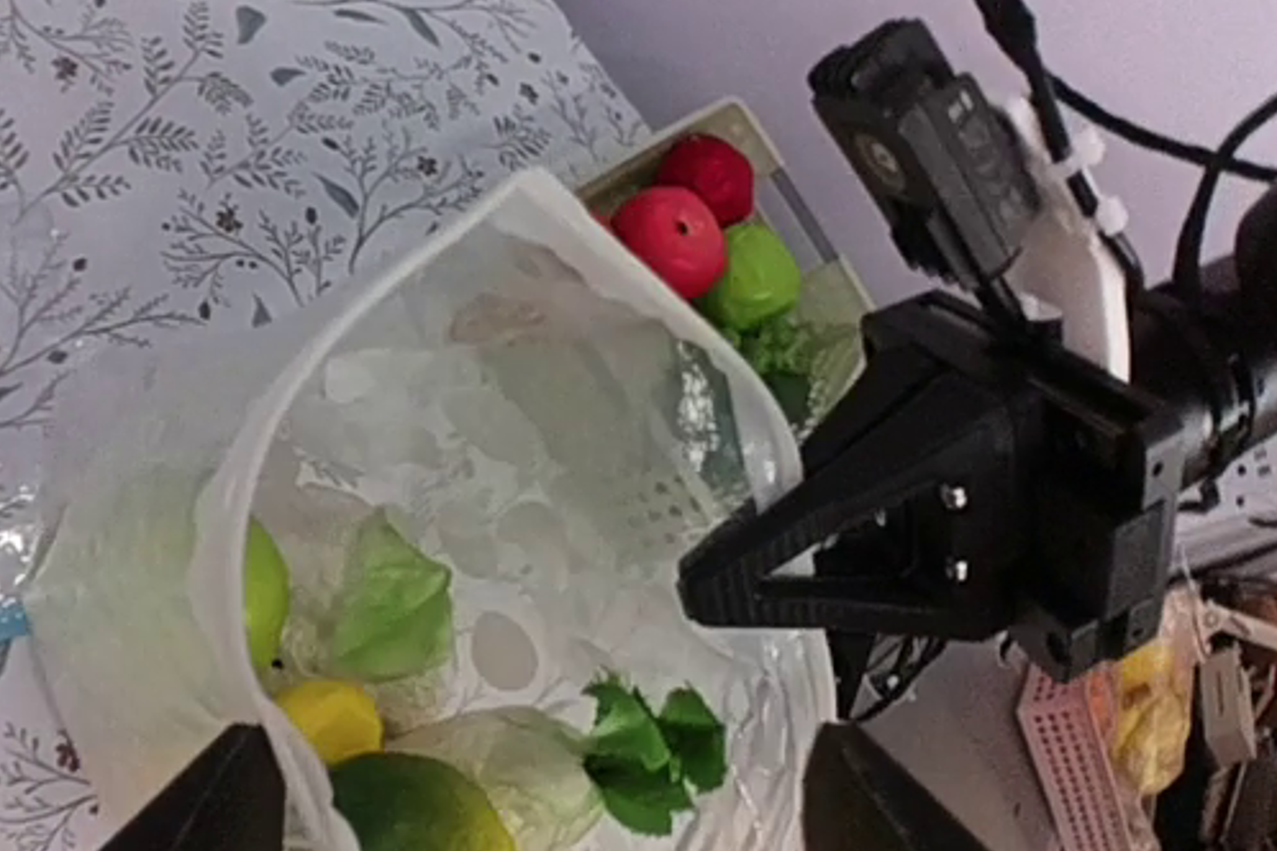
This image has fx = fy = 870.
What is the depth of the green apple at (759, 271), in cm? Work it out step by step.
Physical size ≈ 7.1 cm
Edge pixels: (736, 330), (775, 235)
Apparent size = √((775 - 736)² + (330 - 235)²) = 103 px
Distance from the camera = focal length × physical size / apparent size = 870 × 7.1 / 103 = 60.0 cm
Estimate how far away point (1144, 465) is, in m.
0.147
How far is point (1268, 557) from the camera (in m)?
0.585
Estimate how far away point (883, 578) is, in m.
0.197
